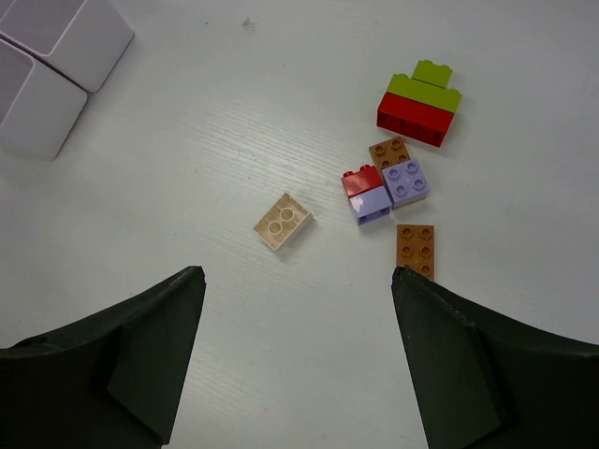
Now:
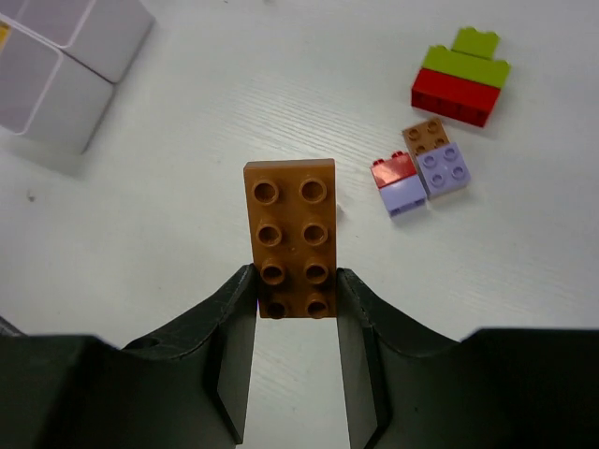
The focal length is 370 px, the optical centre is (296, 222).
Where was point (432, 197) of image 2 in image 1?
[396, 207]
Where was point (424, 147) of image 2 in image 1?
[388, 162]
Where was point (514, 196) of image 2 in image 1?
[466, 208]
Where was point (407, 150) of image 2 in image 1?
[374, 164]
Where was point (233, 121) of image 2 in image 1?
[210, 133]
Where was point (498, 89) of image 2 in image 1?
[452, 114]
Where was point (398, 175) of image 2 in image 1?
[365, 186]
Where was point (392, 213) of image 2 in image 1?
[360, 221]
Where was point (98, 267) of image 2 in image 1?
[66, 274]
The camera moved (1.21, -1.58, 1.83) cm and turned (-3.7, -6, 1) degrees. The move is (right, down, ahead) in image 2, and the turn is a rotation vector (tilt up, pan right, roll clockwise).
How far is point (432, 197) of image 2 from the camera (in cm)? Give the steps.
Same point in image 1: (396, 207)
Lens distortion: small
Without the rotation = (396, 207) rotated by (3.7, 6, -1) degrees = (439, 180)
Disparity in y = 180 - 197 = -17 px
Pixels from centre = 180 - 222 = -42 px
Depth = (focal length × move down - pixels from centre × move ahead) / disparity = (370 × (-1.58) - (-42) × 1.83) / (-17) = (-584.6 - (-76.86)) / (-17) = -507.74 / (-17) = 29.9 cm
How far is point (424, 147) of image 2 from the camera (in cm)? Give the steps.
Same point in image 1: (388, 162)
Lens distortion: small
Without the rotation = (388, 162) rotated by (3.7, 6, -1) degrees = (431, 133)
Disparity in y = 133 - 147 = -14 px
Pixels from centre = 133 - 222 = -89 px
Depth = (focal length × move down - pixels from centre × move ahead) / disparity = (370 × (-1.58) - (-89) × 1.83) / (-14) = (-584.6 - (-162.87)) / (-14) = -421.73 / (-14) = 30.1 cm
